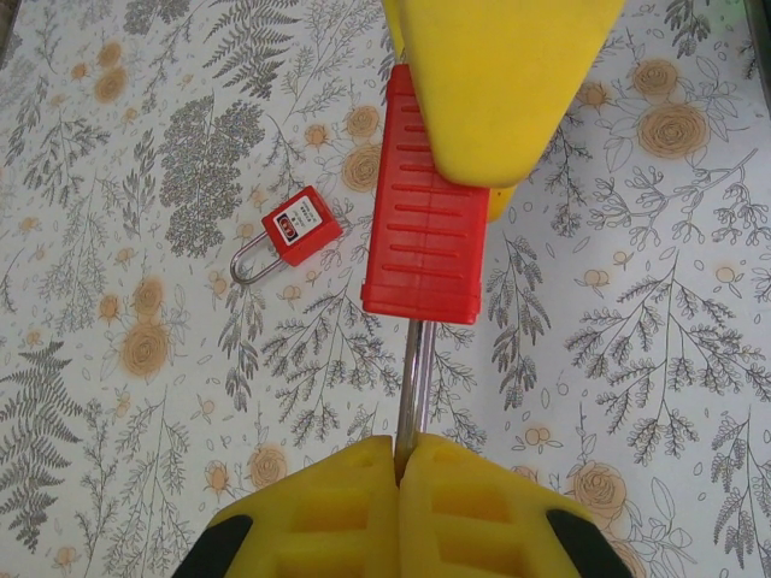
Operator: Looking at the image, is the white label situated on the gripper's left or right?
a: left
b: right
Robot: a
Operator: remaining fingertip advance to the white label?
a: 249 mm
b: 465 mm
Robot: a
